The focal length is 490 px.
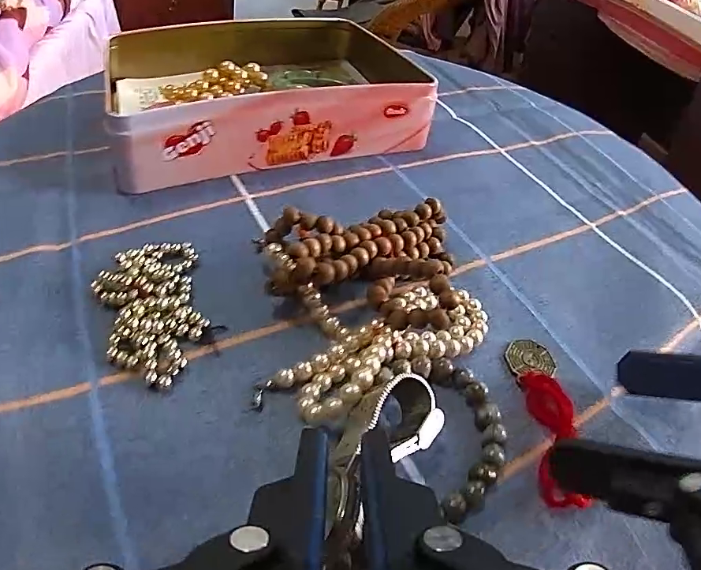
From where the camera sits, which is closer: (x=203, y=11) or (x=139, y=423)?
(x=139, y=423)

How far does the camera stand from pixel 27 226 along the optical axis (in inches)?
8.20

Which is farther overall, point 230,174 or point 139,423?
point 230,174

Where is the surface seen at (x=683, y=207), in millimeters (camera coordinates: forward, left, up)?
(302, -251, 63)

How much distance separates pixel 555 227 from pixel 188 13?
2.088m

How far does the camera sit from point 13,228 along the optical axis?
0.674ft

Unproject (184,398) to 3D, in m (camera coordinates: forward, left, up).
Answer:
(0.157, 0.057, -0.038)

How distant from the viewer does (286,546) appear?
7.7 cm

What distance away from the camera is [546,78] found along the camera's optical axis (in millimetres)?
1506

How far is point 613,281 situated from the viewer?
0.233 m

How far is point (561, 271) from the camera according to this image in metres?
0.234

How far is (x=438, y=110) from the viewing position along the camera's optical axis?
14.06 inches

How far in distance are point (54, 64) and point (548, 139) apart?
3.744ft

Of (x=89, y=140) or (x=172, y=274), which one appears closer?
(x=172, y=274)

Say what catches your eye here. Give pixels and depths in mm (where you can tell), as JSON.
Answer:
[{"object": "brown wooden bead string", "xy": [381, 248]}, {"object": "pearl necklace", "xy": [388, 351]}, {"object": "dark bead bracelet", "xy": [491, 446]}, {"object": "pink tin", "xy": [270, 138], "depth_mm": 258}, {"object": "silver metal wristwatch", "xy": [412, 412], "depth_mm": 147}]

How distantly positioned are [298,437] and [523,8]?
4.299 ft

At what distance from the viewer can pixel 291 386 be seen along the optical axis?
0.166m

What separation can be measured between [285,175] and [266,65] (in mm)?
166
